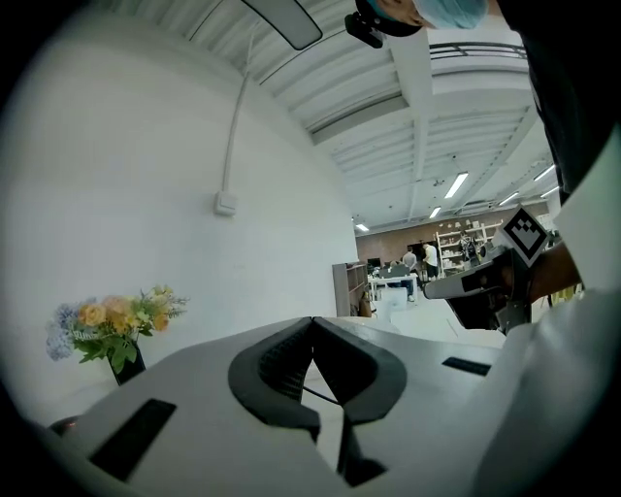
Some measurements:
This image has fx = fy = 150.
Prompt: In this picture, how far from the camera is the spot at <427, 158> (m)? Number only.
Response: 2.036

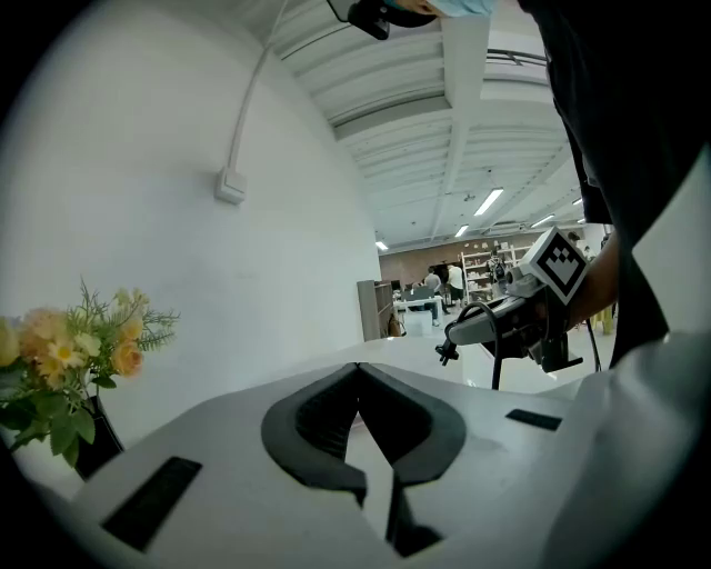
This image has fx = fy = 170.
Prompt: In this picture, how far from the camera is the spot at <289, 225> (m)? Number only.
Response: 0.680

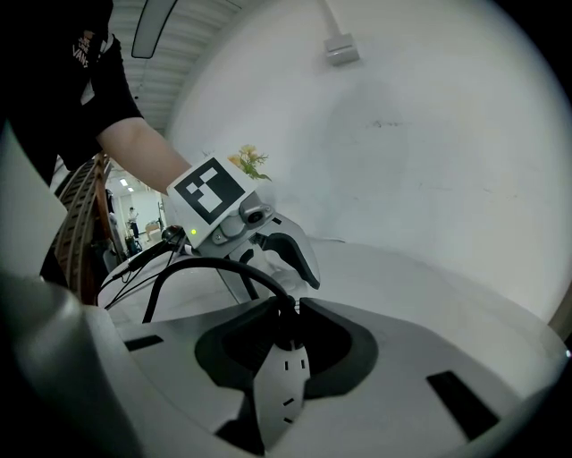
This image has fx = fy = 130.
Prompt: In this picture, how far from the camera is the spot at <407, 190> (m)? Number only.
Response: 0.252

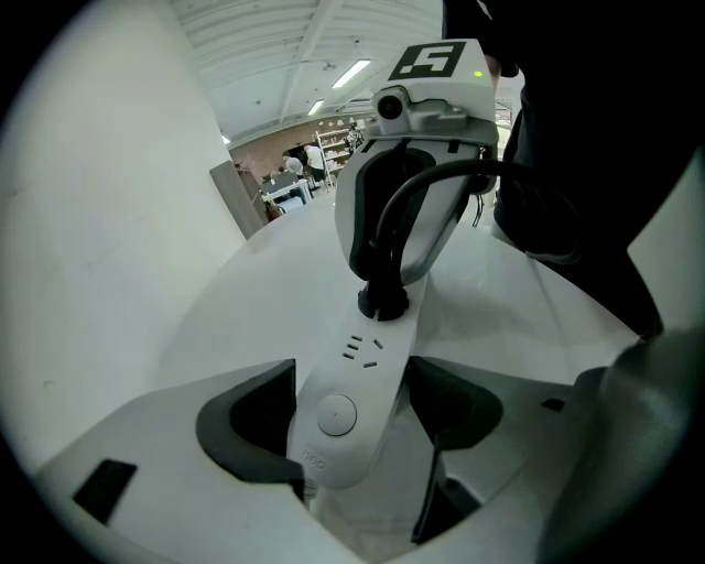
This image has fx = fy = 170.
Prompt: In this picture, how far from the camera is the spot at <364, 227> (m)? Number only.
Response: 0.091

